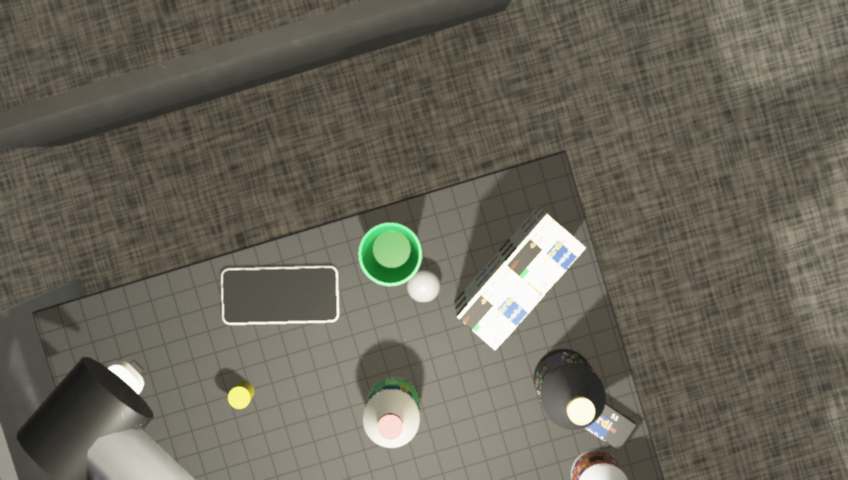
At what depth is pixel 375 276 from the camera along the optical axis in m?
2.468

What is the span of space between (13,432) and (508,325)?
0.632 m

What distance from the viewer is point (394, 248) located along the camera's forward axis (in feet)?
8.394

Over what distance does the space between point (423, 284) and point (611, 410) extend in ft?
0.941

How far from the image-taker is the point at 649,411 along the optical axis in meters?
3.213

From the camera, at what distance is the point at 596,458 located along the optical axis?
2.507 metres

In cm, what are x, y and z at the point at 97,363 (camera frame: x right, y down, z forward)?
(-35.7, 13.5, 220.4)

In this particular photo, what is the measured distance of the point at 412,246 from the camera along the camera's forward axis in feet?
8.291

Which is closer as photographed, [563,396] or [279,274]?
[563,396]

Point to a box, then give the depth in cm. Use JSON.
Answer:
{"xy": [612, 427], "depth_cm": 254.7}

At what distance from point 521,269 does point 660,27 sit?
946mm

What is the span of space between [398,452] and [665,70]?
910 millimetres

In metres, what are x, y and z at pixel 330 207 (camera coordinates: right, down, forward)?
(-0.148, -0.051, 3.195)

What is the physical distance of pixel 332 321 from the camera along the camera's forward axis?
256.1 cm

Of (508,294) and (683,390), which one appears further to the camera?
(683,390)

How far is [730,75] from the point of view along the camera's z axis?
125.31 inches

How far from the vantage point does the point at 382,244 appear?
255.8 centimetres

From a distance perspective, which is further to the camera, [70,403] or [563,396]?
[563,396]
